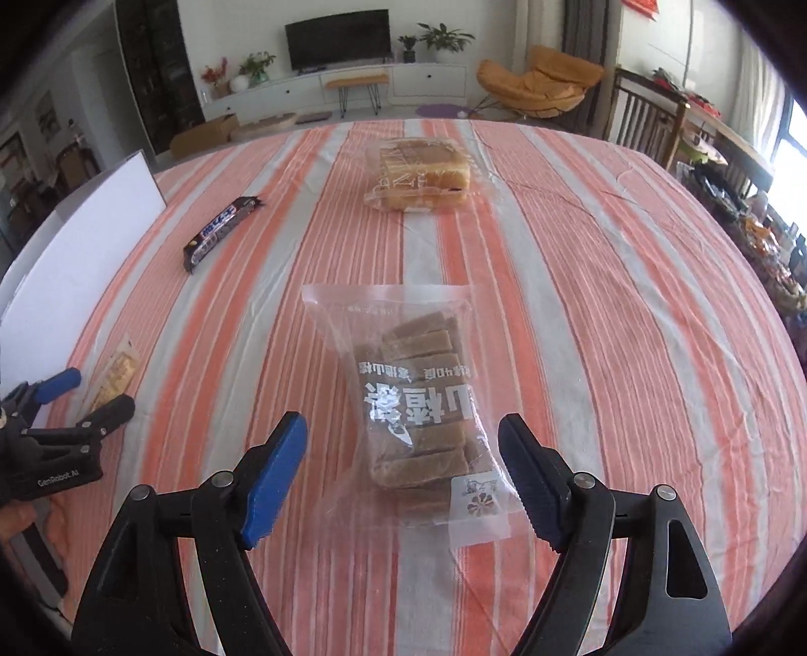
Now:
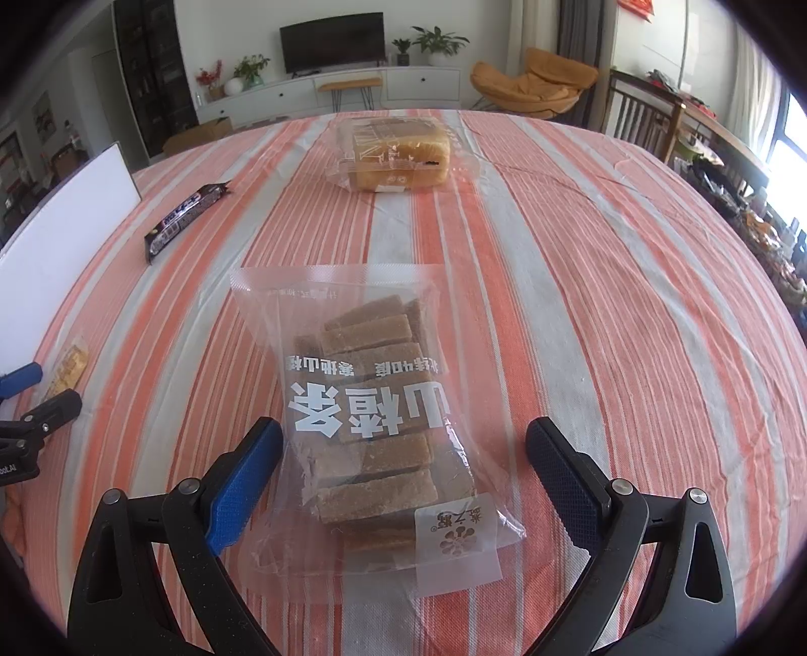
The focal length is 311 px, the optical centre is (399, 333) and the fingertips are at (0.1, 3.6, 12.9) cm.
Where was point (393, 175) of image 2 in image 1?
[421, 199]
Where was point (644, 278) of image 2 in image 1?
[637, 292]
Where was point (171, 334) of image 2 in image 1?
[228, 341]
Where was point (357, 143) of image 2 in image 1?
[390, 170]
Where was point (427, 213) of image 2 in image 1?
[450, 233]
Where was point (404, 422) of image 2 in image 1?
[445, 414]
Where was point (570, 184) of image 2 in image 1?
[575, 201]
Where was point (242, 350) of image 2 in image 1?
[301, 355]
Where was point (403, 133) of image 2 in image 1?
[429, 159]
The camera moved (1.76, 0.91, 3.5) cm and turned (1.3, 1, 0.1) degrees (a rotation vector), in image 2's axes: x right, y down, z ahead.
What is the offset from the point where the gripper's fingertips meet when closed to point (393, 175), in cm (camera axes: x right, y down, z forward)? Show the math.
In image 1: (421, 199)
Lens distortion: too large to triangulate
Depth by eye ≈ 19.8 cm
Right of the camera ≈ -0.4 cm
Down from the camera ≈ -11.1 cm
Offset = (right, down, depth) - fingertips = (-0.4, -11.1, 19.8) - (0.1, 3.6, 12.9) = (-0.5, -14.7, 6.9) cm
If I closed now, would that point be between the fingertips? no
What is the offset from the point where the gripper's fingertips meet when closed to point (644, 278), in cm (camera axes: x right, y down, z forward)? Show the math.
In image 1: (637, 292)
Lens distortion: too large to triangulate
Depth by eye ≈ 16.4 cm
Right of the camera ≈ 17.1 cm
Down from the camera ≈ -3.9 cm
Offset = (right, down, depth) - fingertips = (17.1, -3.9, 16.4) - (0.1, 3.6, 12.9) = (17.0, -7.5, 3.5) cm
If I closed now, would that point be between the fingertips? no
